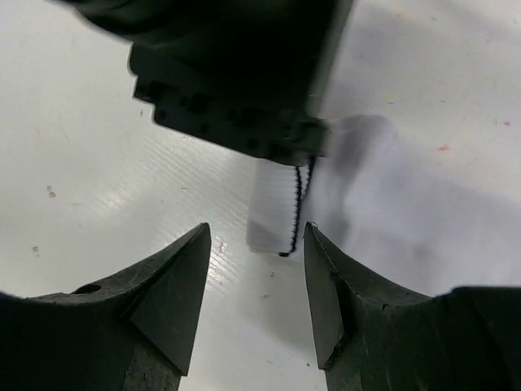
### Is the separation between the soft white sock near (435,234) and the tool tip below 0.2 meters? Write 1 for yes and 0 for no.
1

